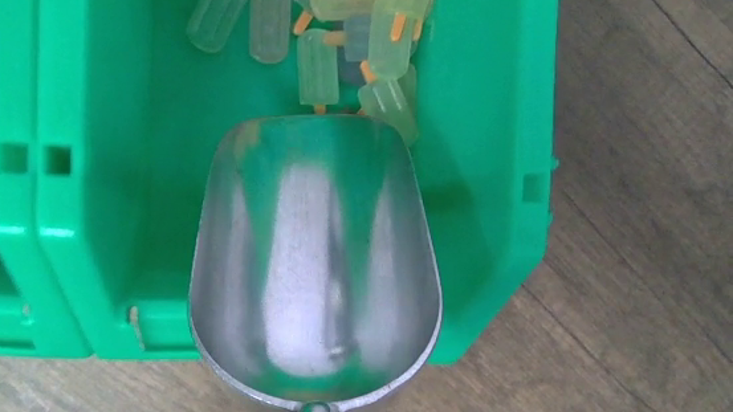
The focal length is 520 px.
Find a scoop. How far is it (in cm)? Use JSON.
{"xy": [316, 290], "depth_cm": 10.7}
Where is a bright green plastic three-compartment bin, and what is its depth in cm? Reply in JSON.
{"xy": [104, 151], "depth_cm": 13.5}
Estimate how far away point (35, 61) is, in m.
0.117
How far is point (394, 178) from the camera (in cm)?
12.2
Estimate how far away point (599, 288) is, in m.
0.227
